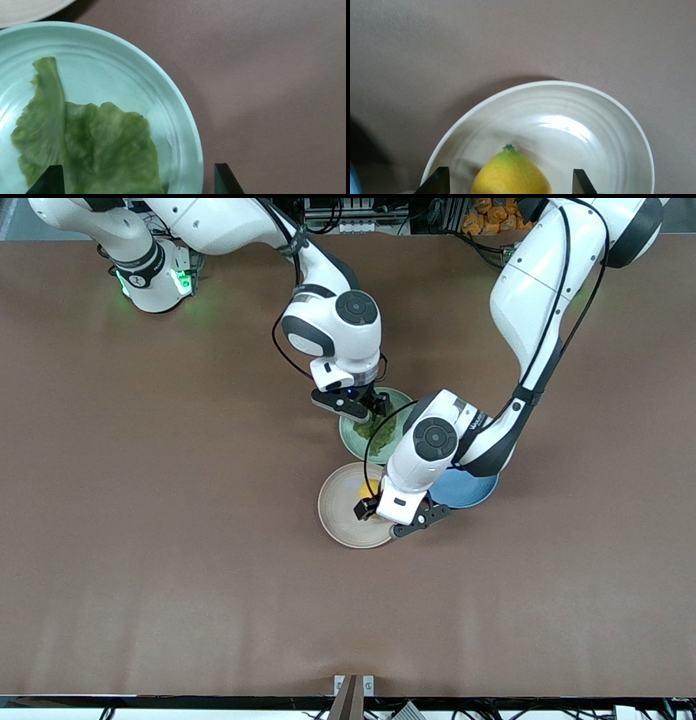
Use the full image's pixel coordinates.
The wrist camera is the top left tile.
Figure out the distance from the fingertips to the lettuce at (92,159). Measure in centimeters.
About 4.6 cm.
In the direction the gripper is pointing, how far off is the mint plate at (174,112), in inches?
About 1.0 in.
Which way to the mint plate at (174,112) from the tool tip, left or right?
Right.
